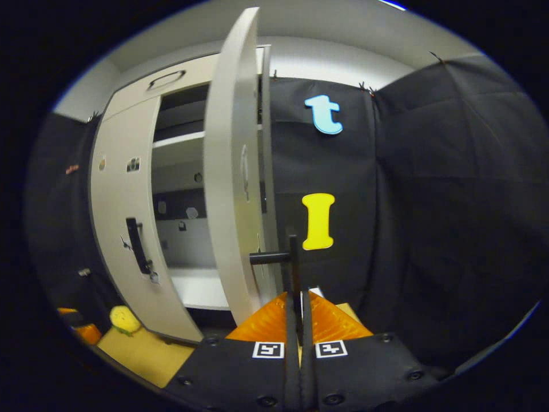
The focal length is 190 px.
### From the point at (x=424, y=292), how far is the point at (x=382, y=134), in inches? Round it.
36

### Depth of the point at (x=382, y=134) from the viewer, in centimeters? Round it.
77

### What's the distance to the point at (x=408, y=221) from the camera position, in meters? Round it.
0.66

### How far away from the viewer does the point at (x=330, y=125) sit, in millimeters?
808

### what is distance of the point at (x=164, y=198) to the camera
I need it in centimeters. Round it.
62

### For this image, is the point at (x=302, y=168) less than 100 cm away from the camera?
Yes.

